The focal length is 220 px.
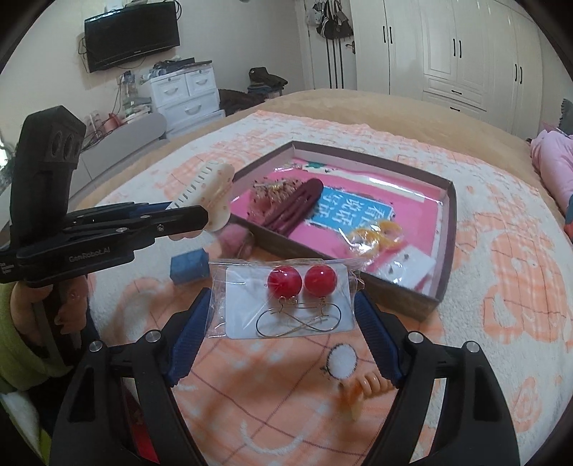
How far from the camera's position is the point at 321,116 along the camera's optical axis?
66.9 cm

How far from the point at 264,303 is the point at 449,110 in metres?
1.645

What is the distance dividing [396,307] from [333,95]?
51.07 inches

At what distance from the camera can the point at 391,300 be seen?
17.0 centimetres

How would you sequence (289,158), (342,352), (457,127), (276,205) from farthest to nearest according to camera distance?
(457,127)
(289,158)
(276,205)
(342,352)

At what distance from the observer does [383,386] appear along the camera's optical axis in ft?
0.390

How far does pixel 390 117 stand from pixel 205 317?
869 mm

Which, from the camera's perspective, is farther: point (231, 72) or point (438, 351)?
point (231, 72)

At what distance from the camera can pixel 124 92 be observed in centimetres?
101.0

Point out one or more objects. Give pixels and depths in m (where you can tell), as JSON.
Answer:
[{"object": "blanket", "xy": [501, 286]}, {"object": "white earring card", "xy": [401, 267], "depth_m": 0.196}, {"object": "blue cube", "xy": [189, 266], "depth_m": 0.209}, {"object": "maroon hair clip", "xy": [293, 209], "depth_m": 0.274}]

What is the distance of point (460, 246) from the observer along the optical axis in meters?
0.211

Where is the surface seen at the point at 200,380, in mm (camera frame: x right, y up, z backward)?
(-69, -119, -143)

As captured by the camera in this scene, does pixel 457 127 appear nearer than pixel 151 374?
No

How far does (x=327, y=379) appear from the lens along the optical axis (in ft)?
0.457

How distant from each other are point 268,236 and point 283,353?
0.379 ft

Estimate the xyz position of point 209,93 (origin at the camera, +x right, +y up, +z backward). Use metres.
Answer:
(-0.579, 1.100, -1.367)

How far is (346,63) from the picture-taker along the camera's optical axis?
7.416 ft

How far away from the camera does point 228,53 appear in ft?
5.333
